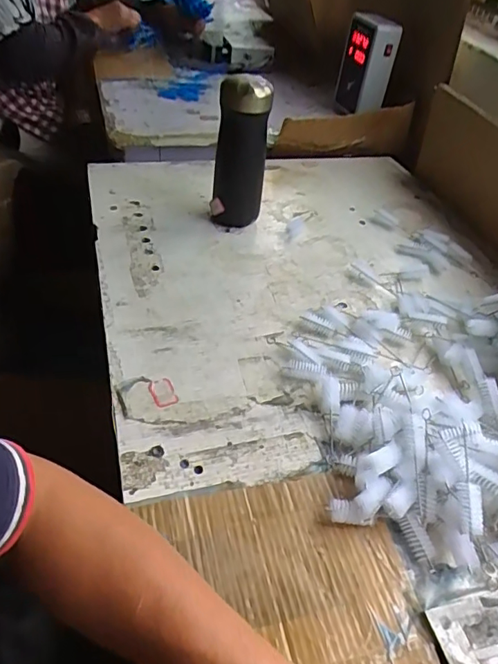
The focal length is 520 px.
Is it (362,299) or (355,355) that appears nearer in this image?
(355,355)

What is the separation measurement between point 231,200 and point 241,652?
0.631 meters

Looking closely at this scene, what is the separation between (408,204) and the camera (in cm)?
92.2

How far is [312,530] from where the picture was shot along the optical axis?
450 mm

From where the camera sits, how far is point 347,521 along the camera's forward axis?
0.445 m

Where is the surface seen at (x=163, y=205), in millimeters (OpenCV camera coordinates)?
(-146, -215, 887)

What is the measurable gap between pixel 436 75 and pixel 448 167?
25.1 cm

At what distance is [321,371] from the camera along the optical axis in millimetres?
578

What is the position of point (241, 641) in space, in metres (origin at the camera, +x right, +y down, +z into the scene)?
(-0.004, 0.186, 0.312)

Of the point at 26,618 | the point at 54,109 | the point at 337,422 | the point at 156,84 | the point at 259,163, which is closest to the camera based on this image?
the point at 26,618

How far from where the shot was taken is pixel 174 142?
1.014 metres

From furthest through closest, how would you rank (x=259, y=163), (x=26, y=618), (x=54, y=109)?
(x=54, y=109), (x=259, y=163), (x=26, y=618)

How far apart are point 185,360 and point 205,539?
0.689 feet

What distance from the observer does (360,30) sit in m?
1.099

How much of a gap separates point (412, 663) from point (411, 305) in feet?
1.344

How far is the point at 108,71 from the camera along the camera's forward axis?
1.396 meters

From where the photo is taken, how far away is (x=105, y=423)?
842 mm

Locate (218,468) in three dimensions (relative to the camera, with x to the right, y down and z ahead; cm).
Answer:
(-2.9, 12.8, 48.8)

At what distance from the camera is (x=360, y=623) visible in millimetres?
398

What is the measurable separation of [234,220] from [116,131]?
37.5 centimetres

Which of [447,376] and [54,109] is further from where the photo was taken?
[54,109]

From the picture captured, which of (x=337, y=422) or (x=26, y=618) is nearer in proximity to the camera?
(x=26, y=618)

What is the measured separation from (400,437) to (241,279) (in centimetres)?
33.2
